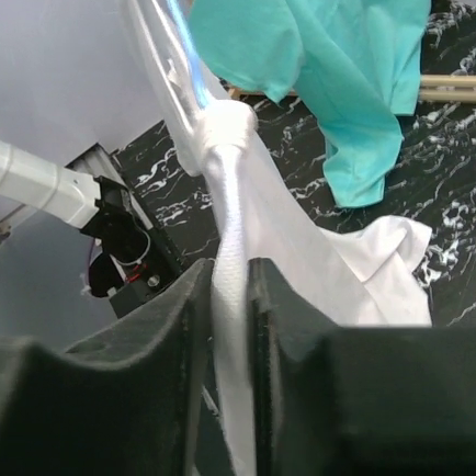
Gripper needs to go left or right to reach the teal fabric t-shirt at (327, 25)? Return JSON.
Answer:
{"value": "right"}
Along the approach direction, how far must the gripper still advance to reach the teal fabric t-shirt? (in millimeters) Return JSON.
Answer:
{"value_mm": 388}
